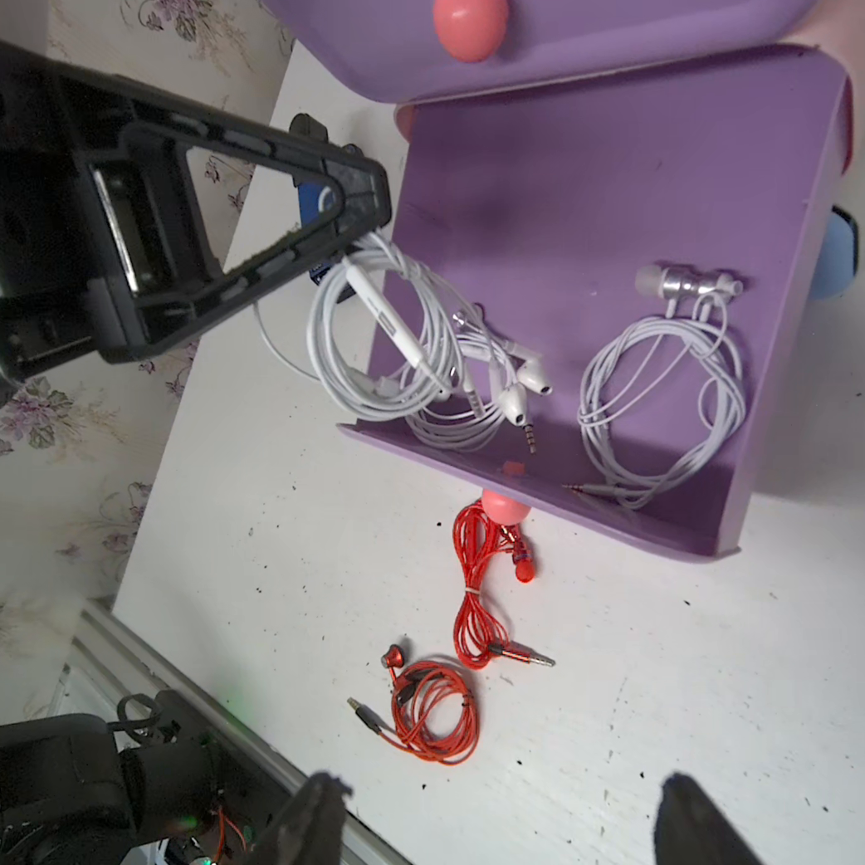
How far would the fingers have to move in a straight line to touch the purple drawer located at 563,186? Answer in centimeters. The purple drawer located at 563,186 is 26.0 cm away.
